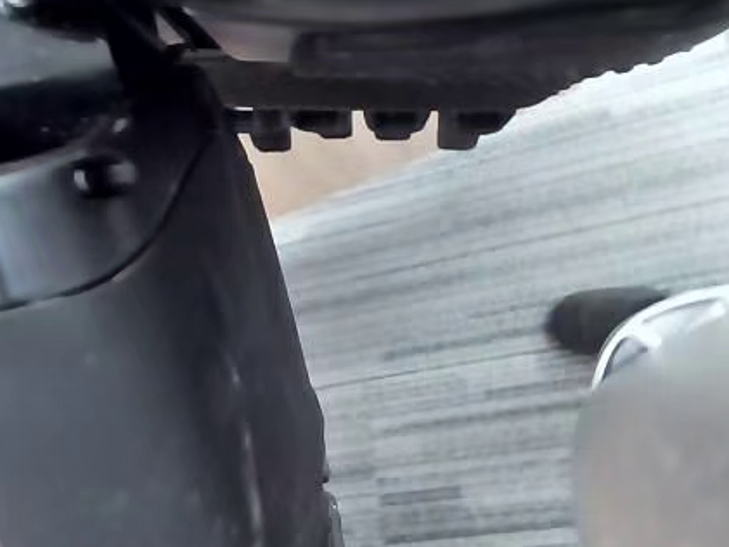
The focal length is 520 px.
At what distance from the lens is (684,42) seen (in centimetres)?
6.4

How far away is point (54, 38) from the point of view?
1.87 inches

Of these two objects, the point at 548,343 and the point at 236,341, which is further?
the point at 548,343

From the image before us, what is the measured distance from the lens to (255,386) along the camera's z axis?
0.070m

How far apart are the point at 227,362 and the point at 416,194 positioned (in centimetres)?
58.3

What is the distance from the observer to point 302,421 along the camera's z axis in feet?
0.275

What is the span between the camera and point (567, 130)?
0.604 m

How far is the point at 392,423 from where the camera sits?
0.596m

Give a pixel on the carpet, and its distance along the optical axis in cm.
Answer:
[492,300], 59.2 cm

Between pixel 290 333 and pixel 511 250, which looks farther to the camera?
pixel 511 250

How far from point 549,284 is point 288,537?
54.5 centimetres

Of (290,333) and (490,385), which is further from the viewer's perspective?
(490,385)

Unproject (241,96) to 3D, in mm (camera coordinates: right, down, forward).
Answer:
(-19, -27, 77)

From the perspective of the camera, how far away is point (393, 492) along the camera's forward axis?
0.583 metres

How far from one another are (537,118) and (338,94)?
58.9 centimetres

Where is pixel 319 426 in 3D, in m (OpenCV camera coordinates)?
(-0.008, 0.027, 0.095)

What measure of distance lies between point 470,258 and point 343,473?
27.9 cm

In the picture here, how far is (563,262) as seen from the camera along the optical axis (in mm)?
581
